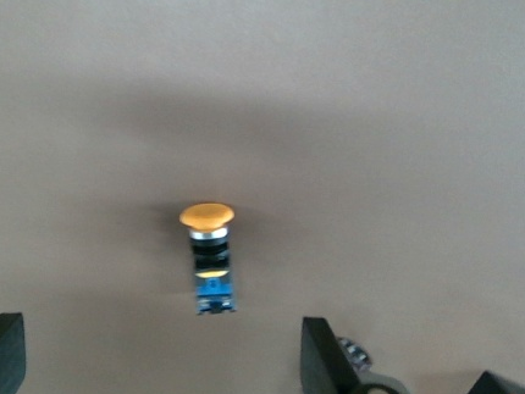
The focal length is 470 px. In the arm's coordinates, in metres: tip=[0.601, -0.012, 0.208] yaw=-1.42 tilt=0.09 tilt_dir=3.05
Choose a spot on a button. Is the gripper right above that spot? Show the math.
Button: pixel (208, 257)
Going straight down, the gripper lands at: (187, 180)
Gap right in the picture ≈ 0.015 m
Gap up in the picture ≈ -0.052 m
Picture right, in the arm's axes = (cos(yaw), sin(yaw)) = (cos(-1.42), sin(-1.42)) = (0.150, -0.989)
Picture up, in the arm's axes = (-sin(yaw), cos(yaw)) = (0.989, 0.150)
Move = gap right · picture right + gap up · picture up = 0.015 · (0.150, -0.989) + (-0.052) · (0.989, 0.150) = (-0.049, -0.023) m
Goal = tip + move = (0.601, -0.012) + (-0.049, -0.023) = (0.552, -0.035) m
Length of the move = √((-0.049)² + (-0.023)²) = 0.054 m
Lined up (within 0.02 m)? 0.054 ≥ 0.02, so no
